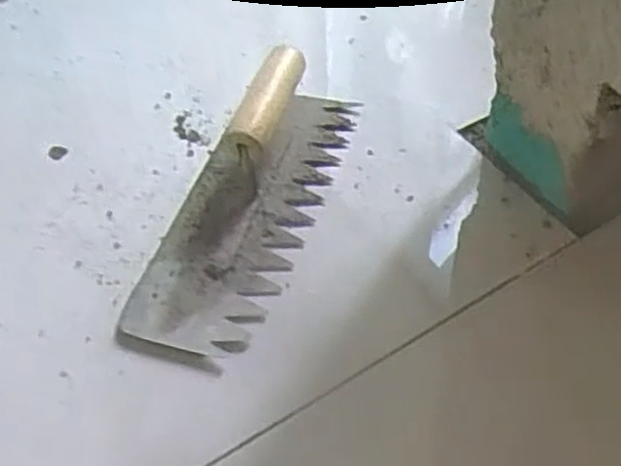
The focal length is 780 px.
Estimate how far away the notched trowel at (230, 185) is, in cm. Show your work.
Edges: (303, 53), (140, 340)
Actual size ~ 24.5 cm
Size in the image = sqrt((303 - 140)**2 + (340 - 53)**2) = 330 px
Depth = focal length * actual size / size in the image = 780 * 24.5 / 330 = 57.9 cm
